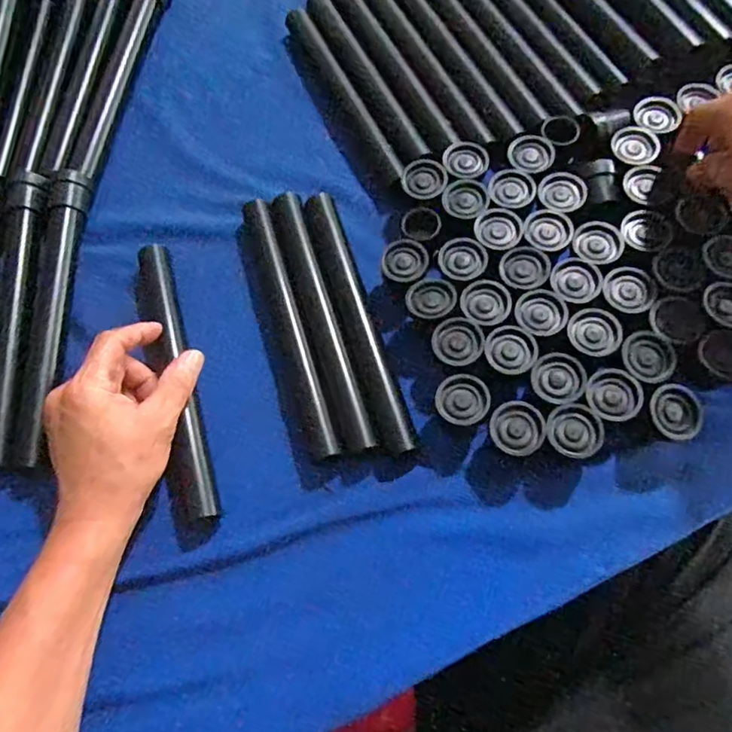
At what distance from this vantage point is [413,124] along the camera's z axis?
48.2 centimetres

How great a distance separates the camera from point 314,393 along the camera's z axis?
0.407 meters

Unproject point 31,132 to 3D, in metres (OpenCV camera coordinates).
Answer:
(-0.295, -0.206, 0.508)

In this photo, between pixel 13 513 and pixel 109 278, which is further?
pixel 109 278

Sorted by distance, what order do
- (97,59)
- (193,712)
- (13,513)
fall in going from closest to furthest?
(193,712), (13,513), (97,59)

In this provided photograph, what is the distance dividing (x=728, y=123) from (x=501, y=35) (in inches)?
9.26

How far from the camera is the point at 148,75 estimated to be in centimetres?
54.1

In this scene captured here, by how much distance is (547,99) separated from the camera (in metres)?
0.480

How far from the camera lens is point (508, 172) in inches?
17.50

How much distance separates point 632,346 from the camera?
38.6 cm

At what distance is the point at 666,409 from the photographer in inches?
14.34

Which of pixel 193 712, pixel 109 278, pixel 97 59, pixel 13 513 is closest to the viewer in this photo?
pixel 193 712

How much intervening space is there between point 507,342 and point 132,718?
1.108 feet

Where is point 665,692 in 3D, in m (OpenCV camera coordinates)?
(0.218, 0.238, 0.420)

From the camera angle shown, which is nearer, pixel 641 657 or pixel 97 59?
pixel 641 657

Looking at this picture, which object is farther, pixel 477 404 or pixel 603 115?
pixel 603 115

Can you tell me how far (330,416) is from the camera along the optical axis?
0.401 m

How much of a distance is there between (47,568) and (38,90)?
432 mm

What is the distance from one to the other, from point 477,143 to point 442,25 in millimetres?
143

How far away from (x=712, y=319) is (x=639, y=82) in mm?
212

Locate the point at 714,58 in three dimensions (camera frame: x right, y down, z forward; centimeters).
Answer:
(27.7, -24.5, 45.9)

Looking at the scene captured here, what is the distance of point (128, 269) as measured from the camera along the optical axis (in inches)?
18.73

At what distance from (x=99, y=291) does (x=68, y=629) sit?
260 millimetres
